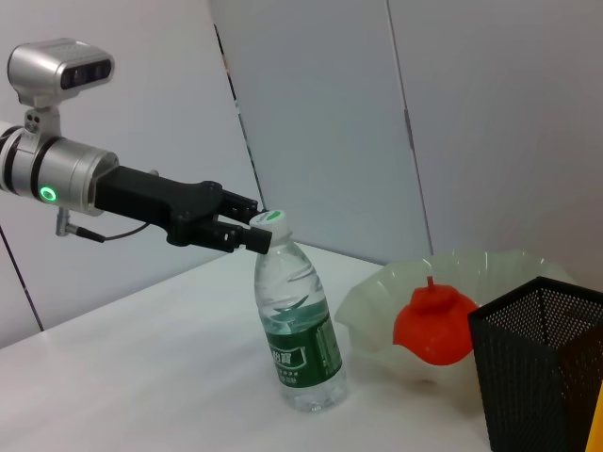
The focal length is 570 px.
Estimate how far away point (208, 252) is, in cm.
99.1
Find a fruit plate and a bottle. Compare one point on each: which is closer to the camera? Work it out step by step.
Fruit plate: pixel (482, 275), depth: about 60.8 cm
Bottle: pixel (289, 294), depth: about 47.5 cm
Comparison: 47.5 < 60.8
Closer to the camera: bottle
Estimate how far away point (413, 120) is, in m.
0.645
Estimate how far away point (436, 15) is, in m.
0.566
